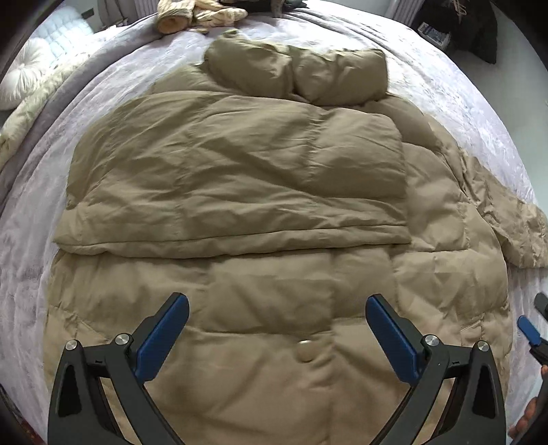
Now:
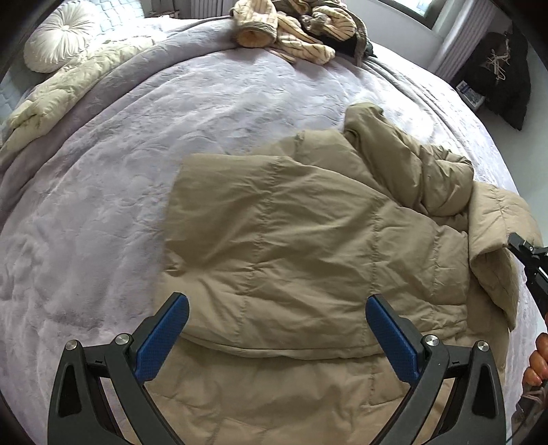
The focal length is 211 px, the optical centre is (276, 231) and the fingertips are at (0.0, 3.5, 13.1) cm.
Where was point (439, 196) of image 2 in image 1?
[321, 81]
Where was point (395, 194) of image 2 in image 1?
[248, 90]
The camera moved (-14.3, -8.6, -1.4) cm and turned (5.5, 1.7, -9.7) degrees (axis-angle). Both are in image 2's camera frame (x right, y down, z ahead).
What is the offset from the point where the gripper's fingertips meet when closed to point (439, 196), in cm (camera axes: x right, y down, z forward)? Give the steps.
In image 1: (321, 81)
Lens distortion: too large to triangulate
Estimated depth ≈ 20.8 cm
Right of the camera ≈ 21.0 cm
Down from the camera ≈ -4.5 cm
From the fingertips = (right, down, depth) - fingertips = (21.0, -4.5, 20.8) - (0.0, 3.5, 13.1) = (21.0, -8.0, 7.7) cm
If I closed now, would that point be between the fingertips? no
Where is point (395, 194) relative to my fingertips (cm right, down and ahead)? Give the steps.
In image 1: (248, 90)
Lens distortion: too large to triangulate
Estimated depth ≈ 20.6 cm
Right of the camera ≈ 13.3 cm
Down from the camera ≈ -4.1 cm
From the fingertips = (right, down, depth) - fingertips = (13.3, -4.1, 20.6) - (0.0, 3.5, 13.1) = (13.3, -7.6, 7.5) cm
If I closed now, would that point be between the fingertips? no
